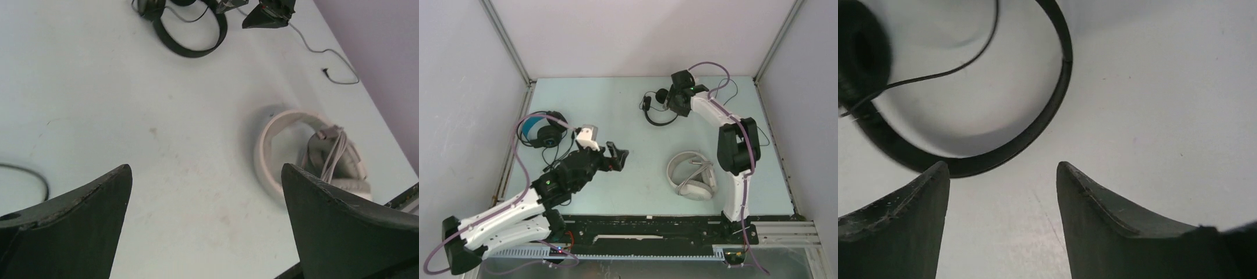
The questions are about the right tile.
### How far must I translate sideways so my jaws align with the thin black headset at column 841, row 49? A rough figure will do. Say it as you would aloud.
Left: ten centimetres.

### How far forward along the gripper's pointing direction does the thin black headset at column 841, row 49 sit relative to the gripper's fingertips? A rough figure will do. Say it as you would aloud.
Eight centimetres.

